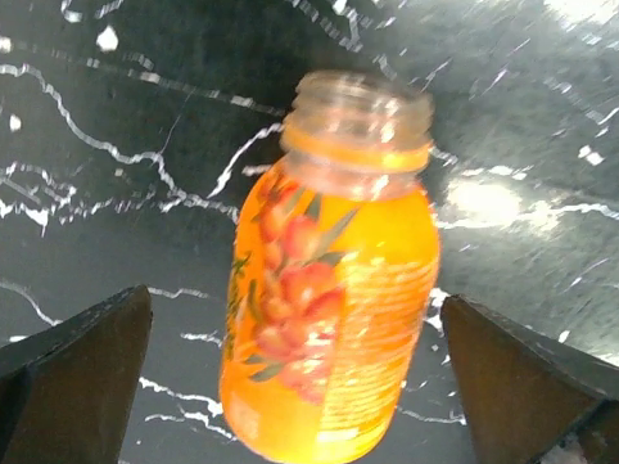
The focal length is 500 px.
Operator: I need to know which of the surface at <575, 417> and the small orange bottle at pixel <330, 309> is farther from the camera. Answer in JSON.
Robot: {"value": "small orange bottle at pixel <330, 309>"}
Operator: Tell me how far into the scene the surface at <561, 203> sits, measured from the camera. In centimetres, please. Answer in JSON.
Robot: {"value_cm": 17.9}
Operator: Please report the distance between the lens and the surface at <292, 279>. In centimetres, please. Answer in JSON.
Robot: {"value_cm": 12.4}
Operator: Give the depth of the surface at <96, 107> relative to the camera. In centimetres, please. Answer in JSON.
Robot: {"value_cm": 17.4}
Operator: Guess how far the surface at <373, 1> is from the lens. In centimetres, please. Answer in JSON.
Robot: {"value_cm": 15.3}
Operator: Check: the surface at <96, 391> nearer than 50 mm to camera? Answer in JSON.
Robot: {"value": false}
